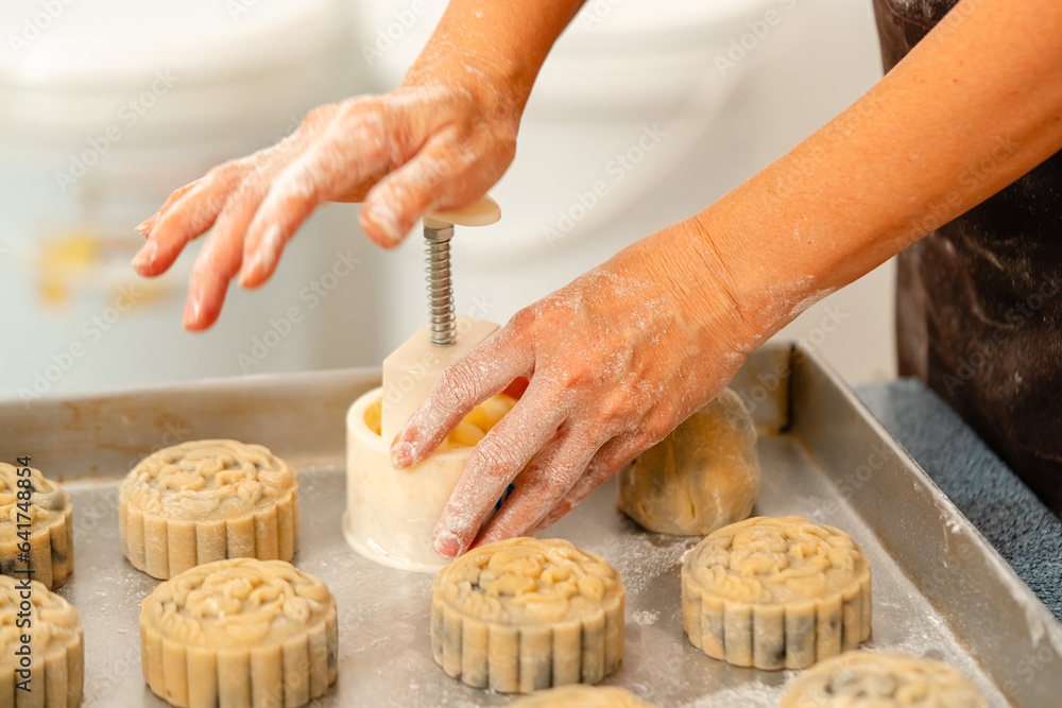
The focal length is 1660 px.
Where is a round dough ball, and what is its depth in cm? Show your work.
Location: (696, 472)
Edges: (638, 522), (753, 424)
Span in pixels = √((753 − 638)² + (522 − 424)²) = 151 px
True span ≈ 6.1 cm
Distance = focal length × true span / span in pixels = 1660 × 6.1 / 151 = 67.1 cm
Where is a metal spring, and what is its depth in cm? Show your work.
Location: (440, 292)
Edges: (435, 241), (444, 346)
Span in pixels = √((444 − 435)² + (346 − 241)²) = 105 px
True span ≈ 4.1 cm
Distance = focal length × true span / span in pixels = 1660 × 4.1 / 105 = 64.8 cm
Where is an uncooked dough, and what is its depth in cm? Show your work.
Location: (527, 617)
Edges: (431, 617), (622, 615)
Span in pixels = √((622 − 431)² + (617 − 615)²) = 191 px
True span ≈ 6.6 cm
Distance = focal length × true span / span in pixels = 1660 × 6.6 / 191 = 57.4 cm
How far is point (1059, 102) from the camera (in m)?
0.549
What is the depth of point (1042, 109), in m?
0.551
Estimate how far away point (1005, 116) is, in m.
0.553
